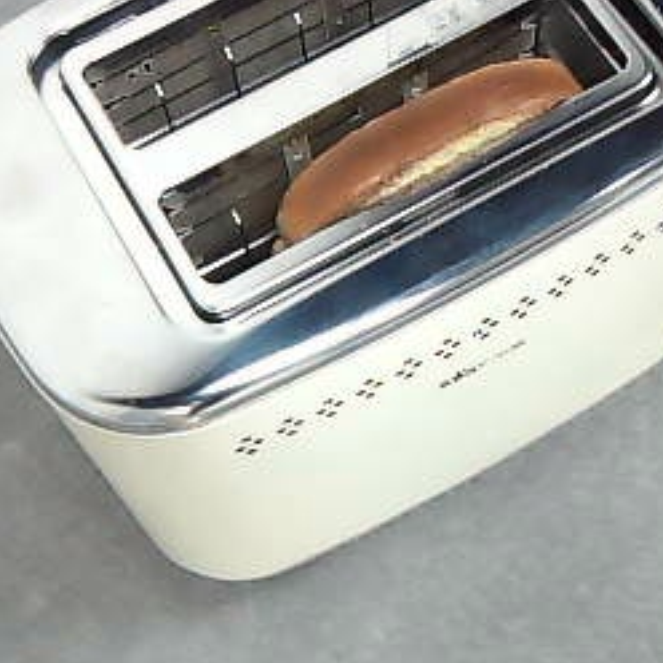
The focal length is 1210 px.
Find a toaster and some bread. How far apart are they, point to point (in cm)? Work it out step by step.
Toaster: at (271, 394), depth: about 33.7 cm
Bread: at (413, 145), depth: about 33.6 cm
Gap in the image plane: about 7.9 cm
Depth gap = 33.7 - 33.6 = 0.1 cm
Total distance = sqrt(gap in the image plane^2 + depth gap^2) = sqrt(7.9^2 + 0.1^2) = 7.9 cm
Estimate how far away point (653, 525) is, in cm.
49.2
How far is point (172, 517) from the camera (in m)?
0.41
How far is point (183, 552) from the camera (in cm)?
45.1
